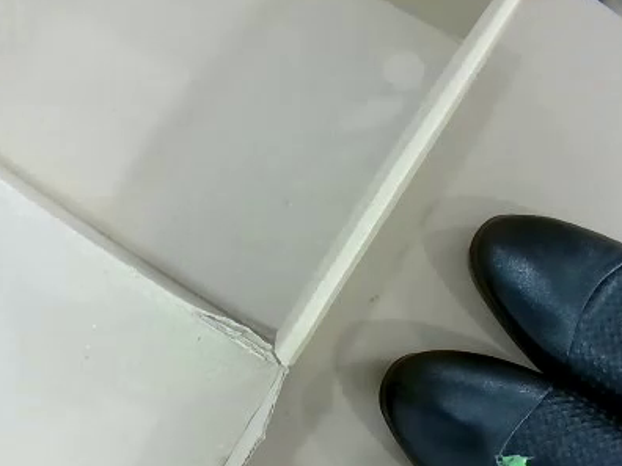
Prompt: Looking at this photo, what's the depth of the point at x=318, y=201 in inches? Reply in plain English.
Response: It's roughly 11.5 in from the lens.

Prompt: Looking at this photo, what's the depth of the point at x=269, y=47 in inches? Reply in plain English.
Response: It's roughly 12.1 in from the lens.

Prompt: Looking at this photo, what's the depth of the worktop seen at x=578, y=110 in inches? Reply in plain English.
Response: It's roughly 11.2 in from the lens.

Prompt: Looking at this photo, what's the depth of the point at x=566, y=292 in inches? Reply in plain English.
Response: It's roughly 9.1 in from the lens.

Prompt: Looking at this photo, what's the depth of the open box seen at x=156, y=140 in inches? Reply in plain English.
Response: It's roughly 12.0 in from the lens.

